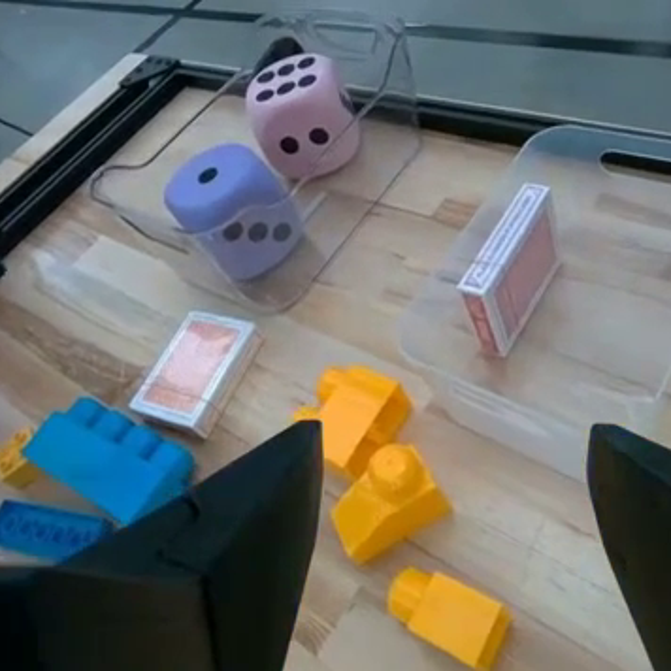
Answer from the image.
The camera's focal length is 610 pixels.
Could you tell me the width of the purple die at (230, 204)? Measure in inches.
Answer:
3.0in
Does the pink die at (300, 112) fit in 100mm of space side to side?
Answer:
Yes
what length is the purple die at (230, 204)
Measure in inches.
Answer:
4.2in
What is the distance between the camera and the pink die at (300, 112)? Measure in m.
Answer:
0.515m
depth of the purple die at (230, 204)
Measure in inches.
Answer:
18.0in
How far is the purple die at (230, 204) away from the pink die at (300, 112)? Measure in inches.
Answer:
4.6in
